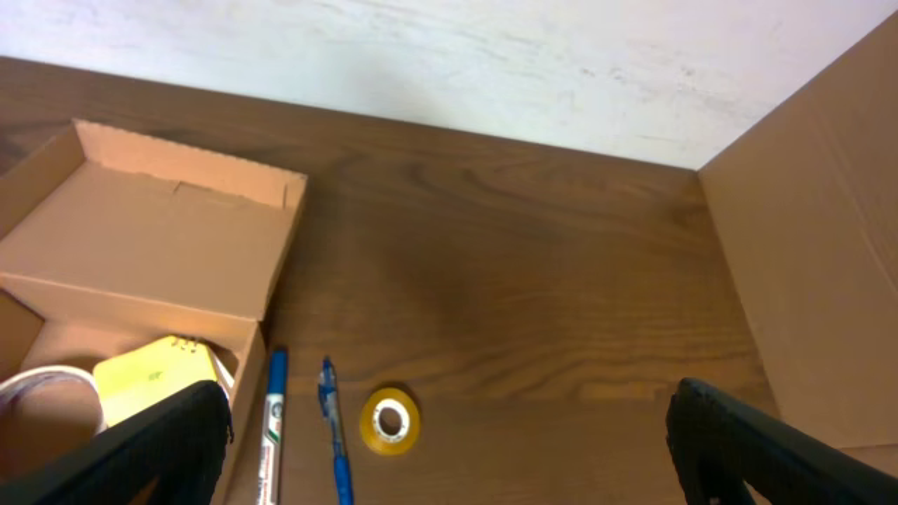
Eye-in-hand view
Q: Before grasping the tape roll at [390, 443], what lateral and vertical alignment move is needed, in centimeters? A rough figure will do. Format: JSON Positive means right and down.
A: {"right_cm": -5, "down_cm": 26}
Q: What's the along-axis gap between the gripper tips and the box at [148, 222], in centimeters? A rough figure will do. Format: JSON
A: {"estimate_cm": 28}
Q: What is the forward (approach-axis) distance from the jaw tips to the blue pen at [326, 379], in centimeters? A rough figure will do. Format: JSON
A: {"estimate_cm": 27}
